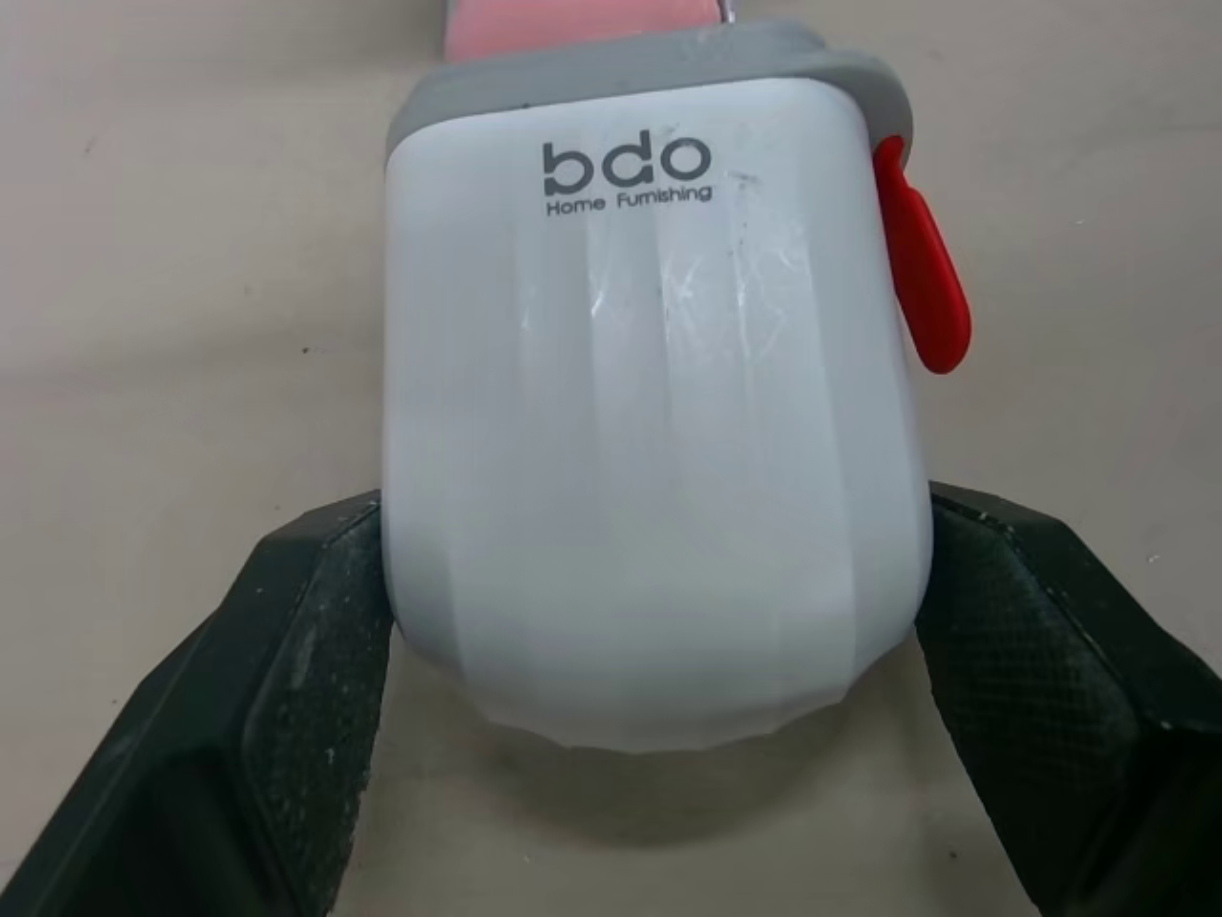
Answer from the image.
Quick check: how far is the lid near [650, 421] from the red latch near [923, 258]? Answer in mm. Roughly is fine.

I get 48 mm.

